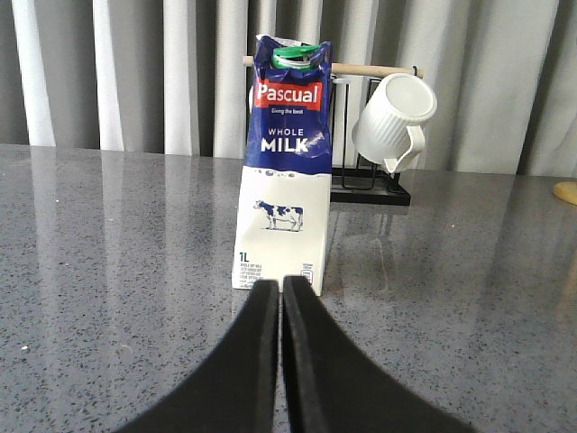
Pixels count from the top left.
Between the surface at [549, 349] and the surface at [146, 262], the one that comes first in depth is the surface at [549, 349].
The surface at [406, 162] lies at roughly 55.0 cm from the camera.
The camera depth at the surface at [13, 234] is 43.8 cm.
Seen from the camera, the surface at [152, 290] lies at a depth of 36.3 cm.
The estimated depth of the surface at [185, 339] from the camera is 30.6 cm.
The surface at [495, 367] is at a depth of 30.2 cm.
Going straight from the surface at [495, 367] to the surface at [13, 234] covers 43.9 cm.
